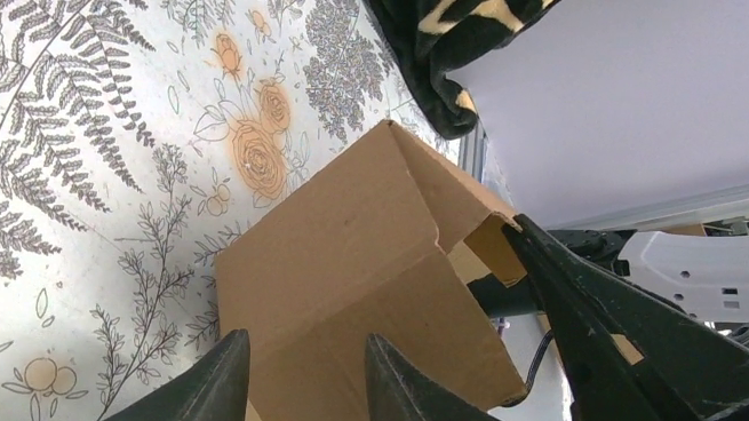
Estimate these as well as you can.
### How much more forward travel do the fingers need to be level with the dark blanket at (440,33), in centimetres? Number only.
34.8

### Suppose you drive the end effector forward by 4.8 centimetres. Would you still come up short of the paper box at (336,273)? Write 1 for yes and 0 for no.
0

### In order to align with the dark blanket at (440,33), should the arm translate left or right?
right

